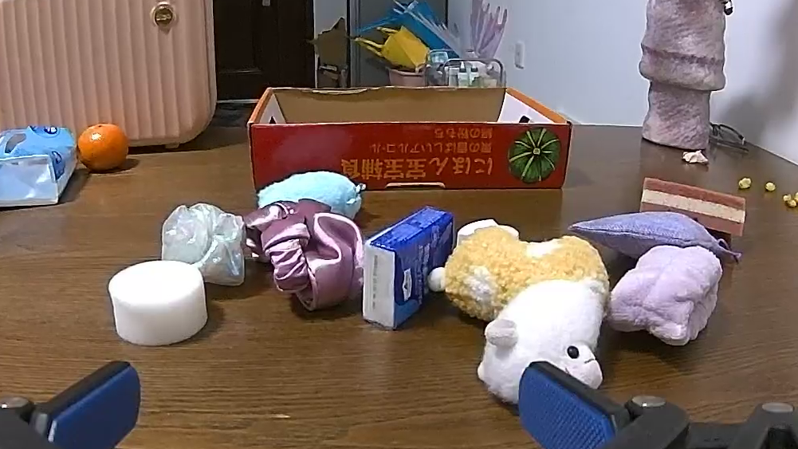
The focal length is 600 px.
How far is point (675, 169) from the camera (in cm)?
67.3
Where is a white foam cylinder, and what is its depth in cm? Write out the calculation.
Location: (159, 297)
Edges: (113, 308), (205, 297)
Span in the image = sqrt((205 - 113)^2 + (308 - 297)^2) = 93 px
Physical span: about 5.7 cm
Depth = focal length * physical span / span in the image = 600 * 5.7 / 93 = 36.8 cm
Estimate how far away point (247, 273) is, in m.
0.432
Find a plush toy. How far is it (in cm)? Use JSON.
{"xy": [553, 322], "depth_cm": 28.0}
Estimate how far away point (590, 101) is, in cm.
153.0
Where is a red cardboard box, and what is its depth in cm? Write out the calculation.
Location: (375, 135)
Edges: (249, 138), (569, 138)
Span in the image = 569 - 249 = 320 px
Physical span: about 32.4 cm
Depth = focal length * physical span / span in the image = 600 * 32.4 / 320 = 60.8 cm
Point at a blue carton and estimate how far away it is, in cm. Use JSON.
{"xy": [402, 254], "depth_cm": 34.7}
